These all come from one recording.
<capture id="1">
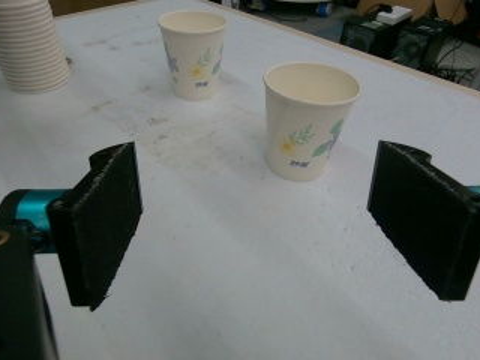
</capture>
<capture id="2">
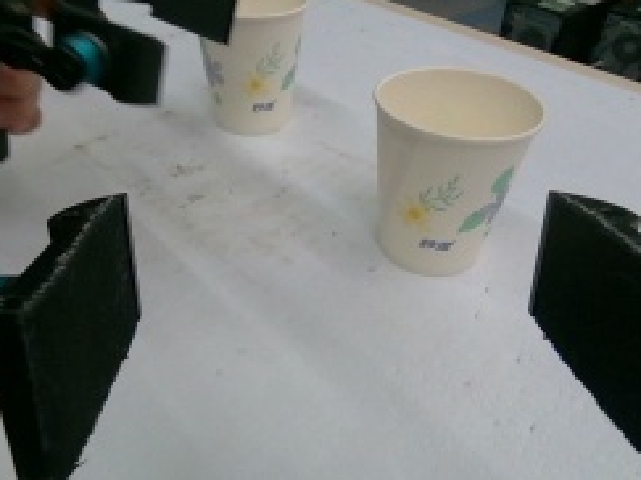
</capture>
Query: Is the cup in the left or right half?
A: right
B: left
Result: A
